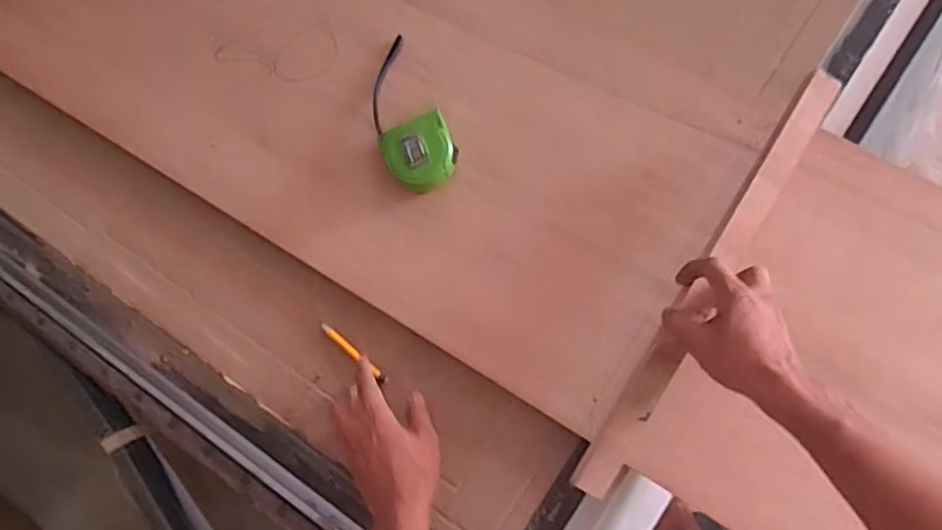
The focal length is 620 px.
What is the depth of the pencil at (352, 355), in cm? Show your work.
Edges: (321, 323), (385, 383)
Real size across the view ~ 9.5 cm
Size in the image = sqrt((385 - 321)**2 + (383 - 323)**2) = 88 px
Distance = focal length * real size / size in the image = 620 * 9.5 / 88 = 66.9 cm
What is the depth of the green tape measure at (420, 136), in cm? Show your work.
Edges: (385, 56), (444, 184)
Real size across the view ~ 15.5 cm
Size in the image = sqrt((444 - 385)**2 + (184 - 56)**2) = 141 px
Distance = focal length * real size / size in the image = 620 * 15.5 / 141 = 68.2 cm
